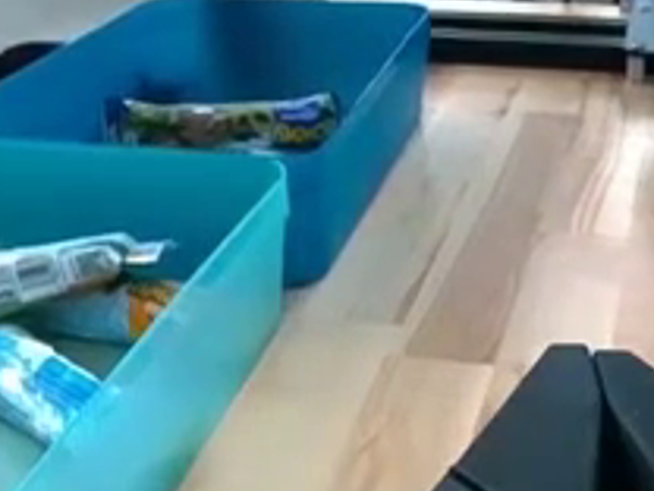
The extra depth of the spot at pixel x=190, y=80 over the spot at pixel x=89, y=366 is 29.3 cm.
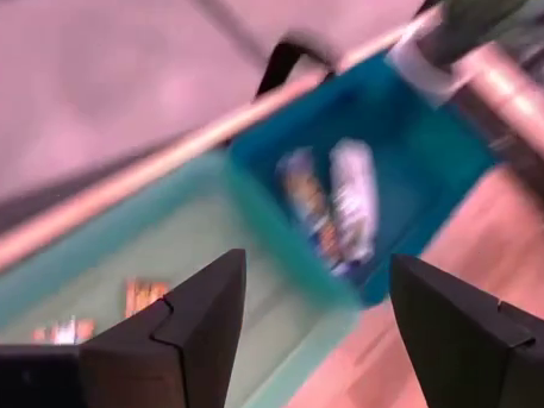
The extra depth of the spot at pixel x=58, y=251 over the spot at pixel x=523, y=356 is 24.3 cm.
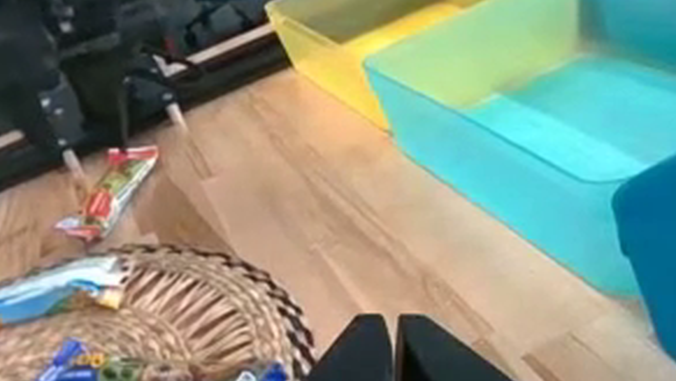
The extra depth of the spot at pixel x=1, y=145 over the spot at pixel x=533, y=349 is 42.8 cm.
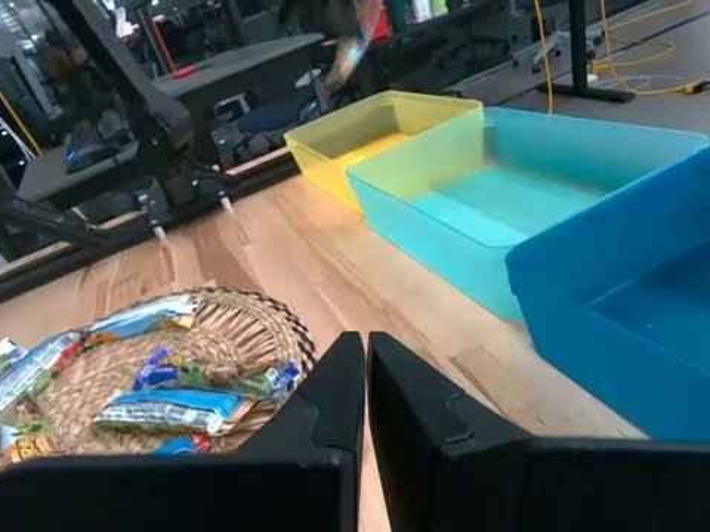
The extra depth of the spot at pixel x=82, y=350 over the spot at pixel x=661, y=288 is 13.8 cm.
